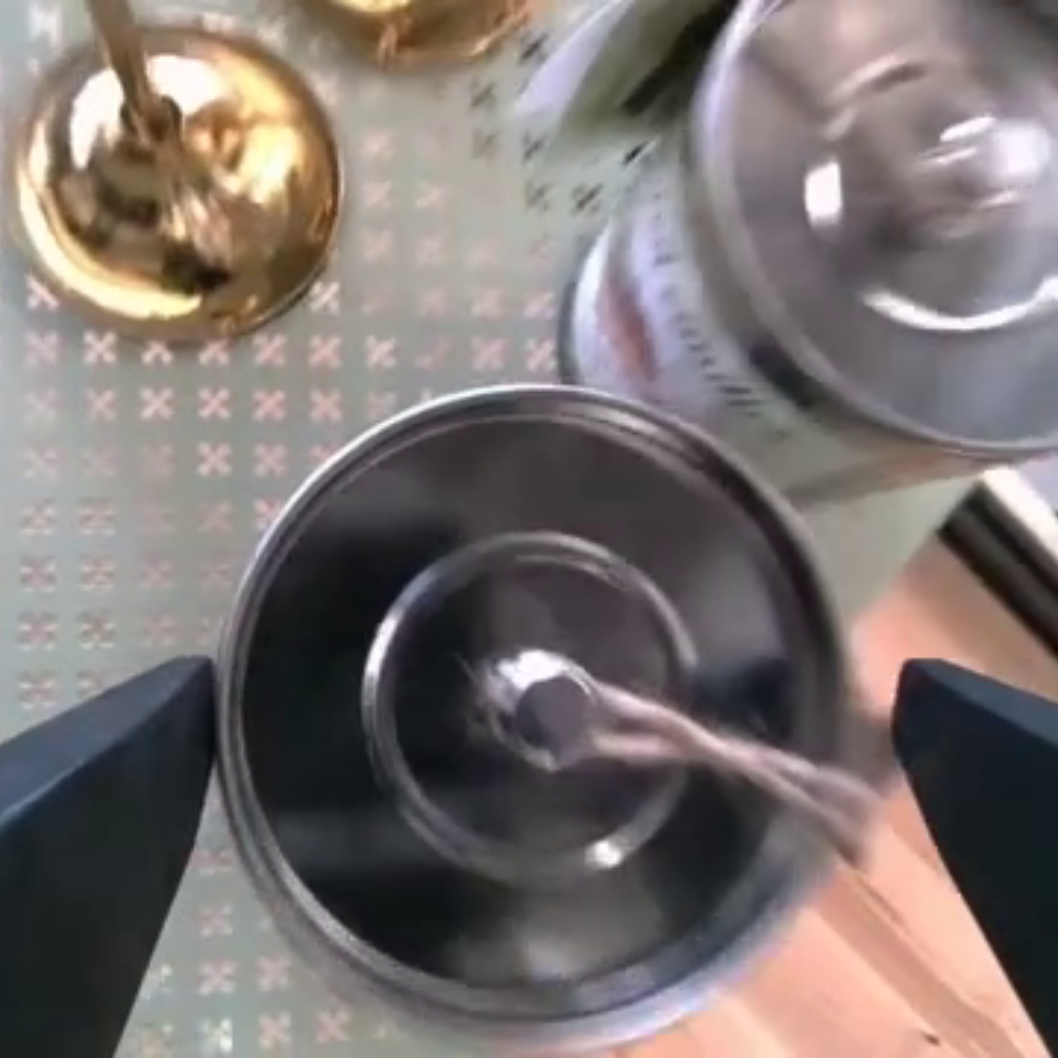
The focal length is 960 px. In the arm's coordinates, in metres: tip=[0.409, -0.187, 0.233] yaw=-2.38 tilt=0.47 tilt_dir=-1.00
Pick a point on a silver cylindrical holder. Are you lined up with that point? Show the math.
Silver cylindrical holder: pixel (527, 721)
Where the gripper would land: (580, 689)
Offset right in the image ≈ -0.007 m
Offset up in the image ≈ -0.003 m
Image right, in the arm's axes = (cos(yaw), sin(yaw)) = (cos(-2.38), sin(-2.38)) = (-0.724, -0.690)
Image up, in the arm's axes = (-sin(yaw), cos(yaw)) = (0.690, -0.724)
Move = offset right × image right + offset up × image up = -0.007 × (-0.724, -0.690) + (-0.003) × (0.690, -0.724) = (0.003, 0.007) m
Target = tip + move = (0.409, -0.187) + (0.003, 0.007) = (0.412, -0.180) m
Length of the move = √(0.003² + 0.007²) = 0.008 m
Lined up (within 0.02 m)? 0.008 < 0.02, so yes
